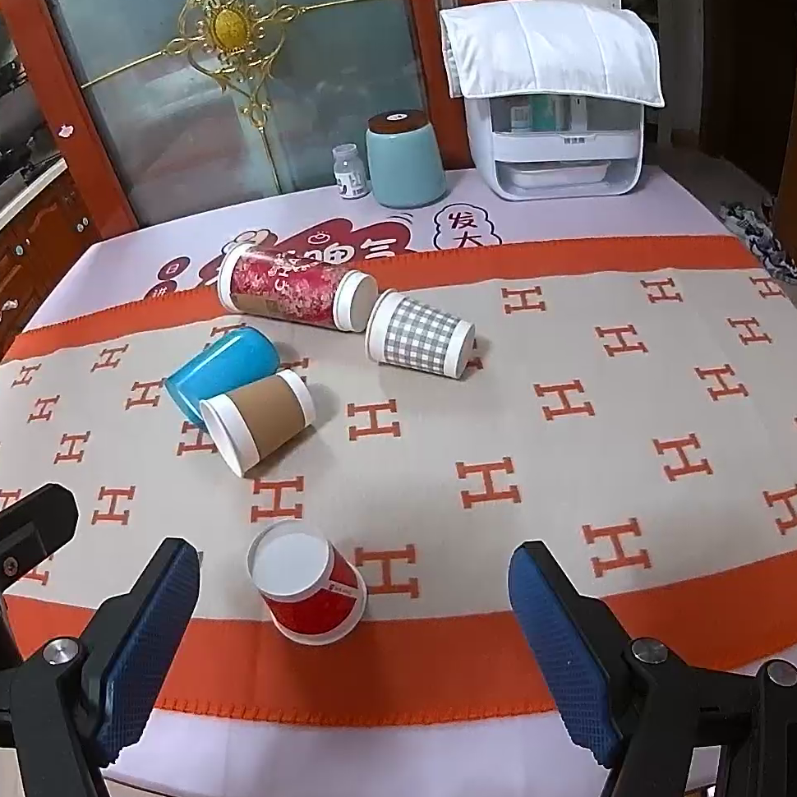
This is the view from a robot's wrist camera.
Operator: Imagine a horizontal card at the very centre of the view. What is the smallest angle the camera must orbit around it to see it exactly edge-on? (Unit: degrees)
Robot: 47
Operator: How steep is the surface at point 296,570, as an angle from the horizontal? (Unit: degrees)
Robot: 4
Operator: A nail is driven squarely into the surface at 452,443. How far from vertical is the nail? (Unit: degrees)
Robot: 0
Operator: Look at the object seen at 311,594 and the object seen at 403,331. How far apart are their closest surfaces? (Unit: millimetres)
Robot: 191
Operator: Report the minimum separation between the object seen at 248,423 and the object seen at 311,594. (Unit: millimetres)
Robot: 97
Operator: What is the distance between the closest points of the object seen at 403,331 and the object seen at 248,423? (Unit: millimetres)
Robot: 68
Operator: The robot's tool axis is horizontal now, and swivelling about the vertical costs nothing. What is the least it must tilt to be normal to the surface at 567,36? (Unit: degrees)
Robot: 40
